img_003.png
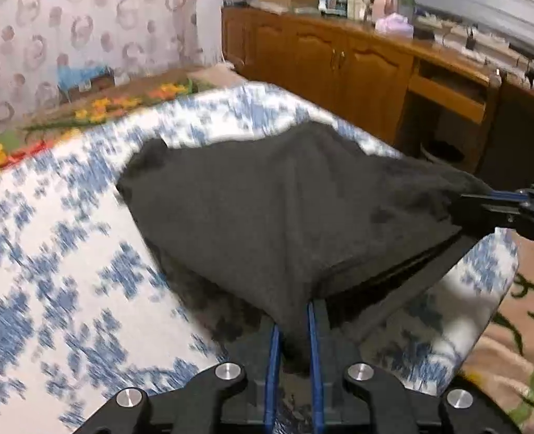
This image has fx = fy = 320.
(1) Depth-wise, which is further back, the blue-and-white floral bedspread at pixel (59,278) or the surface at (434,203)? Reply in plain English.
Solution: The blue-and-white floral bedspread at pixel (59,278) is deeper.
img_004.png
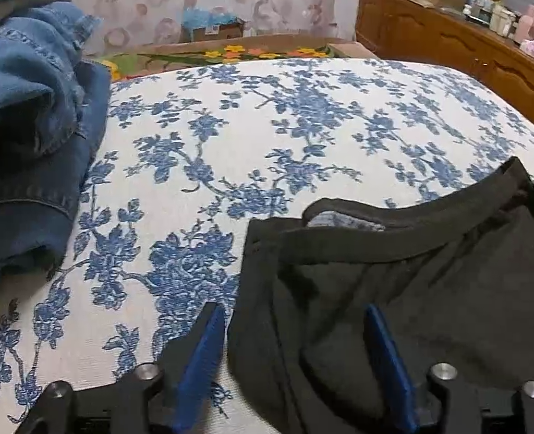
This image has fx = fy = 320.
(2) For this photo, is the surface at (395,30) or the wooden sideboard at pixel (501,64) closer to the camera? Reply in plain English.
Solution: It looks like the wooden sideboard at pixel (501,64) is nearer.
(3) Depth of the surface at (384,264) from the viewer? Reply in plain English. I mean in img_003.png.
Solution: It's 14.3 cm away.
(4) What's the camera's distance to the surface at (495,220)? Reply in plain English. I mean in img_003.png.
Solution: About 15.8 cm from the camera.
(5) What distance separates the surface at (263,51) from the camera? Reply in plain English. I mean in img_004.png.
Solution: About 114.3 cm.
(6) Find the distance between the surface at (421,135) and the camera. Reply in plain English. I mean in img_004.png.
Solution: Looks like 24.8 cm.
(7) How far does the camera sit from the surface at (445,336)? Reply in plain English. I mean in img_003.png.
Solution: Depth: 18.8 cm.
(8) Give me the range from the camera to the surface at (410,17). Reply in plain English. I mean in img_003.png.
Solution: Around 125.6 cm.
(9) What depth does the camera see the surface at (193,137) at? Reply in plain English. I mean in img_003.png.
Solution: The camera is 37.7 cm from the surface at (193,137).
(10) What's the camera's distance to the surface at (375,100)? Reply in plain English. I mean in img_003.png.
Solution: Depth: 131.5 cm.
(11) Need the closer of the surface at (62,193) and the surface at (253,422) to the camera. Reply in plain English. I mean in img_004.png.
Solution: The surface at (253,422), I think.
